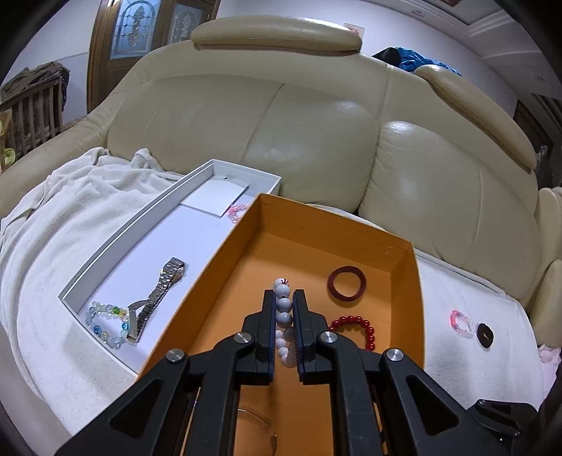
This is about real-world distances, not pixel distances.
The distance separating the spot at pixel column 258, row 60 and the spot at pixel column 441, row 273 is roughly 0.662 m.
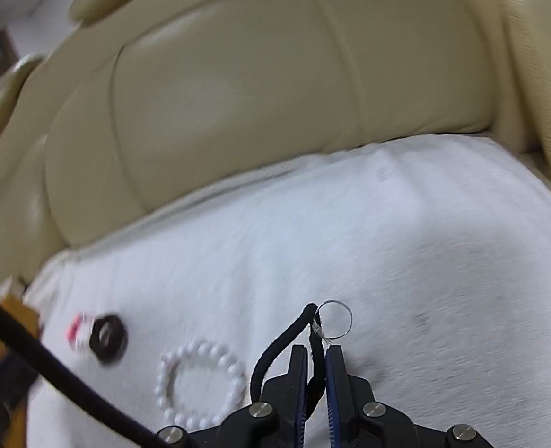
The distance separating the spot at pixel column 444, row 136 and the spot at pixel column 179, row 79 is roughly 0.305 m.
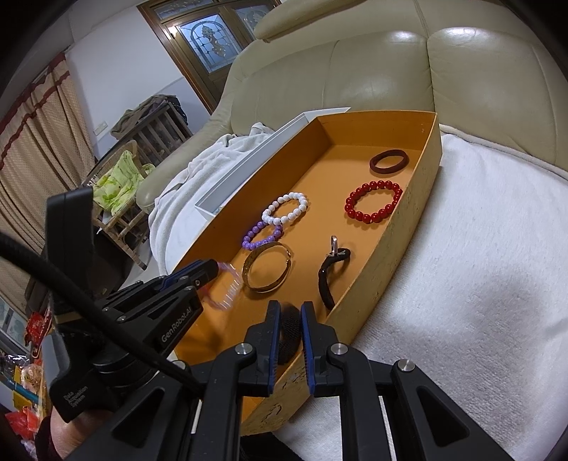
The distance separating the spot at pixel column 287, row 284 and the spot at pixel column 154, row 122 is roughly 2.041 m.
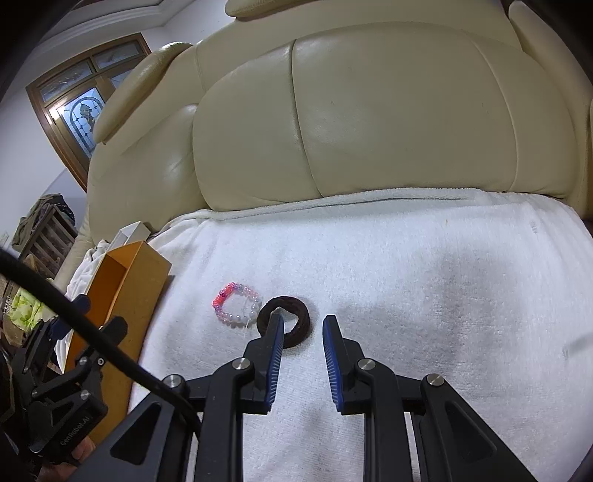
The distance separating the spot at pixel column 220, row 116 and the spot at pixel column 410, row 251 is roughly 0.340 m.
